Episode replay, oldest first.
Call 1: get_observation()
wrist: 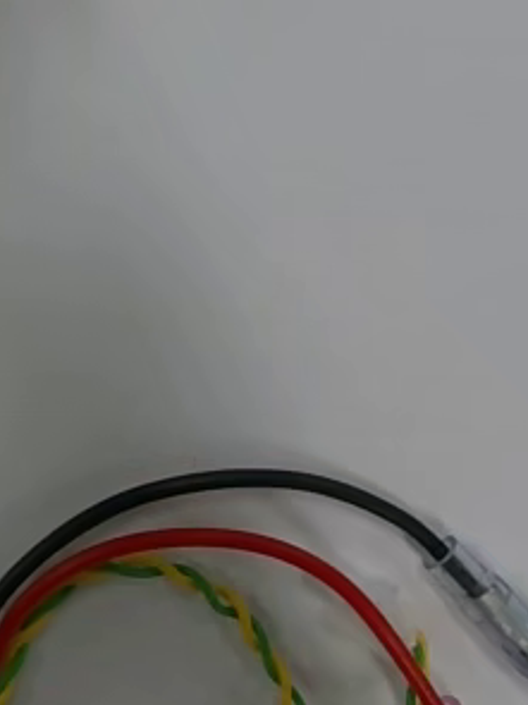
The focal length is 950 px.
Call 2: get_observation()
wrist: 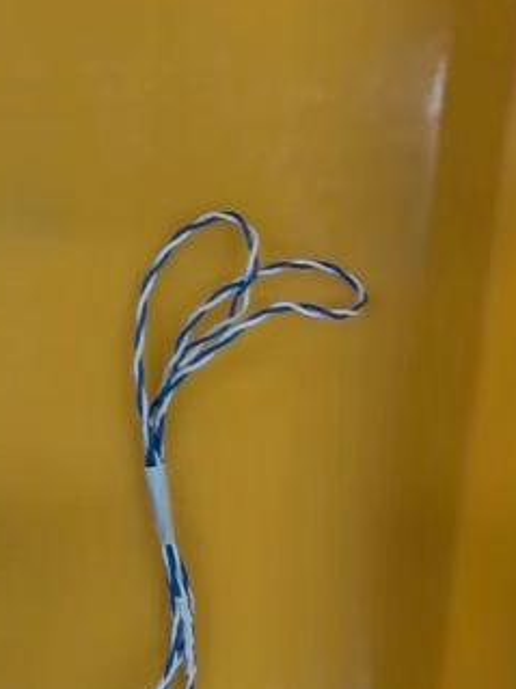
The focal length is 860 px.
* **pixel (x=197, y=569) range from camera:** 8.6 inches
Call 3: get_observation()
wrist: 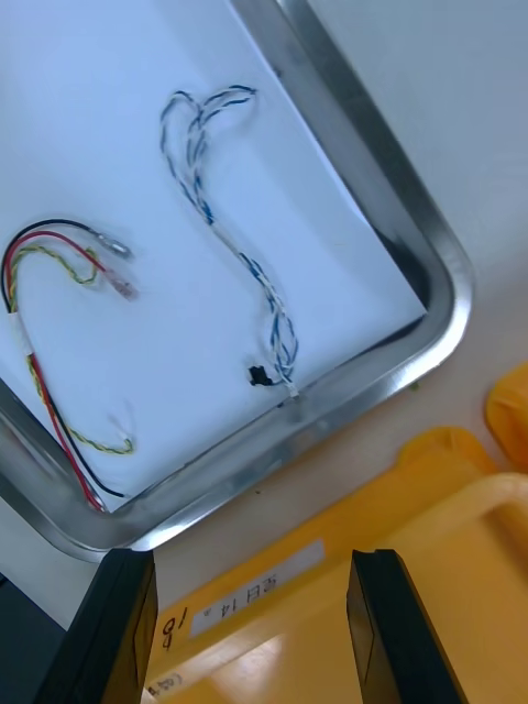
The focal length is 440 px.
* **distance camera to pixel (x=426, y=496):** 8.2 inches
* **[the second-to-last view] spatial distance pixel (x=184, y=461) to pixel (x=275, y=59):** 3.9 inches
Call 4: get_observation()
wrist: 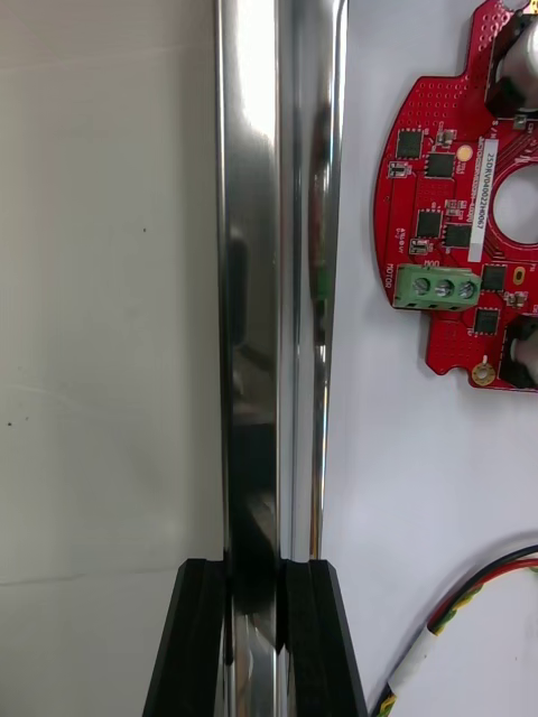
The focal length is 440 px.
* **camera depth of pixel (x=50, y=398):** 4.4 inches
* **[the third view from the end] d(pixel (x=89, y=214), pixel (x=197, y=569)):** 3.6 inches
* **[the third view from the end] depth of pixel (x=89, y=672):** 8.7 inches
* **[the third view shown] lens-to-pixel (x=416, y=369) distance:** 8.0 inches
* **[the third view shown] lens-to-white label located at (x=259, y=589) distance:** 8.9 inches
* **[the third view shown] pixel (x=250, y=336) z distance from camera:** 9.0 inches
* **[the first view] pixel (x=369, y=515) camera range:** 4.0 inches
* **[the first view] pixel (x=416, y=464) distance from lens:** 3.9 inches
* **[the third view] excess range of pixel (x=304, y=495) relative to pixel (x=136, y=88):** 2.4 inches
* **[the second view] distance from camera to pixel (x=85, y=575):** 8.5 inches
